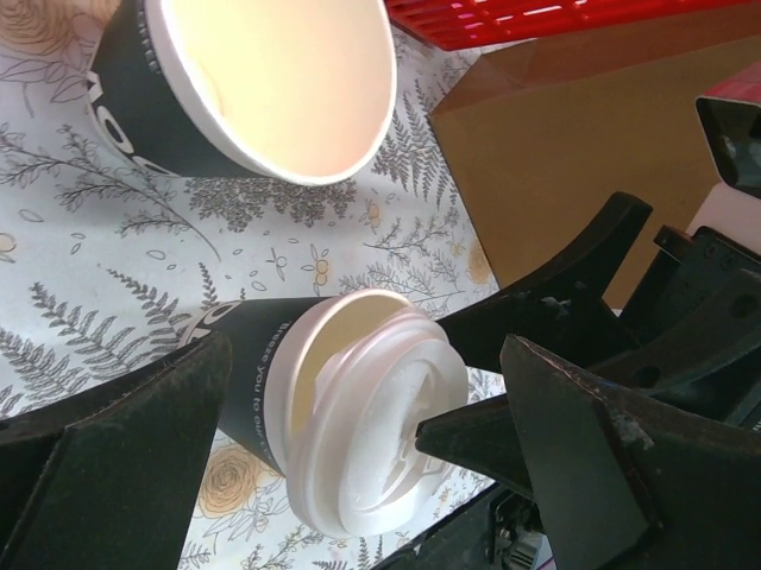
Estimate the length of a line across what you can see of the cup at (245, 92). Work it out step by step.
Actual size ≈ 11.7 cm
Endpoints: (88, 92), (395, 92)
Size in the image = 395 - 88 = 307 px
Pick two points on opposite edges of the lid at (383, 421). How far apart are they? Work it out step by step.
Actual size ≈ 8.0 cm
Endpoints: (342, 537), (422, 314)
Size in the image = √((422 - 342)² + (537 - 314)²) = 237 px
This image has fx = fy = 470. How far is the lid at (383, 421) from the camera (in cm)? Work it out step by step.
Distance from the camera = focal length × actual size / size in the image = 470 × 8.0 / 237 = 15.9 cm
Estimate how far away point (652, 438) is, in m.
0.072
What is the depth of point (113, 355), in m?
0.210
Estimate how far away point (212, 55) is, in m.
0.214
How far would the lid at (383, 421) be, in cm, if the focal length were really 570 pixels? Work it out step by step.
Distance from the camera = focal length × actual size / size in the image = 570 × 8.0 / 237 = 19.2 cm
